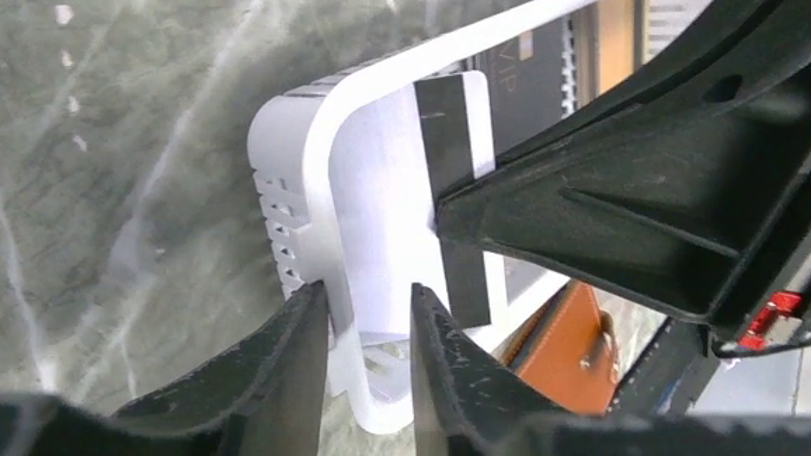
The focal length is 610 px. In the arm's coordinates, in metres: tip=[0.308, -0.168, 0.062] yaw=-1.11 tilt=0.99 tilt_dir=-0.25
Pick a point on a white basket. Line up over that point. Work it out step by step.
White basket: at (371, 206)
Going straight down, the gripper lands at: (254, 255)
Error right in the image ≈ 0.022 m
Error up in the image ≈ 0.016 m
Image right, in the arm's axes = (cos(yaw), sin(yaw)) = (cos(-1.11), sin(-1.11)) = (0.445, -0.896)
Image up, in the arm's axes = (-sin(yaw), cos(yaw)) = (0.896, 0.445)
Move = error right × image right + error up × image up = 0.022 × (0.445, -0.896) + 0.016 × (0.896, 0.445) = (0.024, -0.013) m
New position = tip + move = (0.308, -0.168) + (0.024, -0.013) = (0.332, -0.181) m
Length of the move = √(0.024² + (-0.013)²) = 0.027 m
Lined up already (within 0.02 m)? 0.027 ≥ 0.02, so no
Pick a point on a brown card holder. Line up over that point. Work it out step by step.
Brown card holder: at (561, 355)
Going straight down, the gripper lands at: (254, 255)
Error right in the image ≈ 0.176 m
Error up in the image ≈ -0.084 m
Image right, in the arm's axes = (cos(yaw), sin(yaw)) = (cos(-1.11), sin(-1.11)) = (0.445, -0.896)
Image up, in the arm's axes = (-sin(yaw), cos(yaw)) = (0.896, 0.445)
Move = error right × image right + error up × image up = 0.176 × (0.445, -0.896) + (-0.084) × (0.896, 0.445) = (0.003, -0.195) m
New position = tip + move = (0.308, -0.168) + (0.003, -0.195) = (0.311, -0.363) m
Length of the move = √(0.003² + (-0.195)²) = 0.195 m
Lined up already (within 0.02 m)? 0.195 ≥ 0.02, so no
